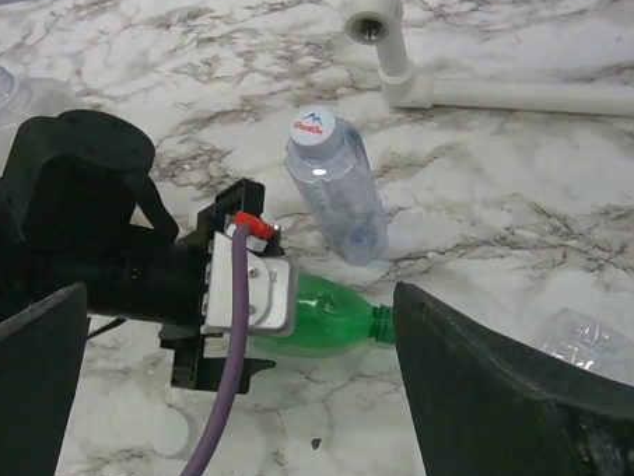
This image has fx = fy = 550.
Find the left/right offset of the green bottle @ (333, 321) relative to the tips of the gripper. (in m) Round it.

Around 0.07 meters to the right.

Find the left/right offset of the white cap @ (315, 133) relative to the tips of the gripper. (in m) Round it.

Around 0.04 meters to the right.

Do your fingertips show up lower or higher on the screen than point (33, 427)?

The fingertips are higher in the picture.

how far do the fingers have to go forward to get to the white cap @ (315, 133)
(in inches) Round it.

8 inches.

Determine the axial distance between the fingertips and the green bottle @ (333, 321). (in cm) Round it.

Close to 14 centimeters.

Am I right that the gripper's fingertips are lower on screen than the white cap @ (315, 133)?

Yes.

